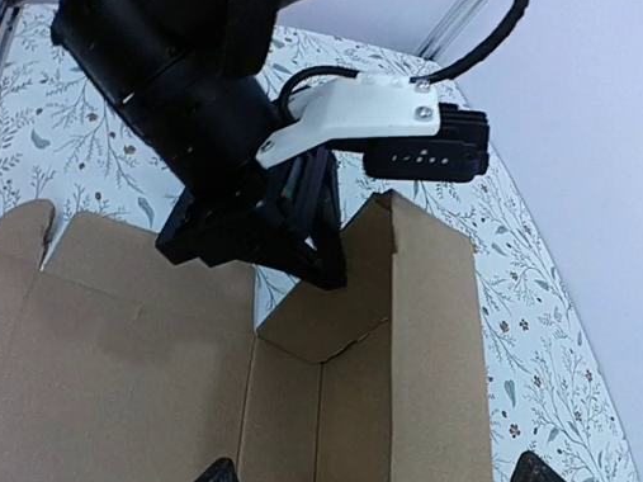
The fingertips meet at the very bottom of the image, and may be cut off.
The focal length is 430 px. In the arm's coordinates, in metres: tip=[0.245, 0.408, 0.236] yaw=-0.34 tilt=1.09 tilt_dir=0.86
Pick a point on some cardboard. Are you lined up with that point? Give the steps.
Cardboard: at (118, 369)
Spot straight below the gripper: (187, 476)
Offset right in the picture ≈ -0.059 m
Offset up in the picture ≈ 0.068 m
Picture right, in the arm's axes = (cos(yaw), sin(yaw)) = (cos(-0.34), sin(-0.34)) = (0.943, -0.333)
Picture up, in the arm's axes = (-sin(yaw), cos(yaw)) = (0.333, 0.943)
Move = offset right × picture right + offset up × picture up = -0.059 × (0.943, -0.333) + 0.068 × (0.333, 0.943) = (-0.033, 0.084) m
Goal = tip + move = (0.245, 0.408) + (-0.033, 0.084) = (0.212, 0.492) m
Distance to move = √((-0.033)² + 0.084²) = 0.090 m
Lined up (within 0.02 m)? 0.090 ≥ 0.02, so no
